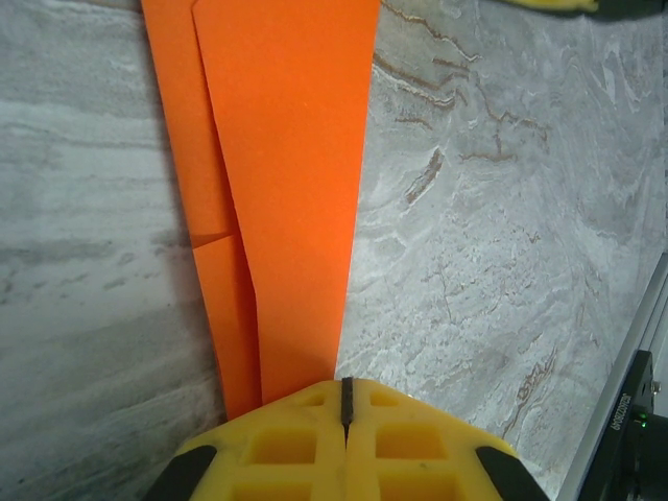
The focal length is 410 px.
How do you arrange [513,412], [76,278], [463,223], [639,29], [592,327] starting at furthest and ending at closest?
[639,29] > [592,327] > [513,412] > [463,223] > [76,278]

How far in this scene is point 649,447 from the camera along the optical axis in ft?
0.956

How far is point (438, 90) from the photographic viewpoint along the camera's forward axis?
0.418ft

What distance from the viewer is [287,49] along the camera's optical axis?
81mm

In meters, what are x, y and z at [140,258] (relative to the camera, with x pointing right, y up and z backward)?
(-0.033, -0.001, -0.067)

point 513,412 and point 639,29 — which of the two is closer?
point 513,412

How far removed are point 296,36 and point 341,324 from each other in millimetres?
65

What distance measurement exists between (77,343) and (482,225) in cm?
13.1

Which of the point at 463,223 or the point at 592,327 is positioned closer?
the point at 463,223

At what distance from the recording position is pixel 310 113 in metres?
0.085

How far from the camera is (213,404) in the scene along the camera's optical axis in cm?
7.7

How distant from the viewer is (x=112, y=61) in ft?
0.207

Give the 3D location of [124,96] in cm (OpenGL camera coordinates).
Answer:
(-3.4, 2.5, -6.4)

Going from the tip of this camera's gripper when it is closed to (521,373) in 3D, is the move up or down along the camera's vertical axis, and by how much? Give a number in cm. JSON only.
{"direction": "down", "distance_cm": 1.9}

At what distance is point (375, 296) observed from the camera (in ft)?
0.358

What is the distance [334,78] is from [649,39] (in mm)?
429

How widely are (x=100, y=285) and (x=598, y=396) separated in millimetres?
321

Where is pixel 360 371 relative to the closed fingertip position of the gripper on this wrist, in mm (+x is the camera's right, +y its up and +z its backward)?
(4, 4, -13)

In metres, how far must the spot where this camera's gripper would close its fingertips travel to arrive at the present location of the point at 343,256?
0.034

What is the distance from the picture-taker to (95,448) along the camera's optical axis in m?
0.063

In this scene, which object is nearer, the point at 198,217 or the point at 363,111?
the point at 198,217

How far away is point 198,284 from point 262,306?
0.043 feet

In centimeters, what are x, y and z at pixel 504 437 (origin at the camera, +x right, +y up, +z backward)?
(7.0, -7.9, -17.1)

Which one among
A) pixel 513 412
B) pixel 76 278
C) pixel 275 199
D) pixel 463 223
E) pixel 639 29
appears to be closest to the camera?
pixel 76 278

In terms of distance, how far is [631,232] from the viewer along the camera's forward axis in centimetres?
34.0

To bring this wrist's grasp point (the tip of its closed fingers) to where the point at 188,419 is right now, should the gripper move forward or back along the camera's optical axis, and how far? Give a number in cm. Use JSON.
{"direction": "back", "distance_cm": 1.9}
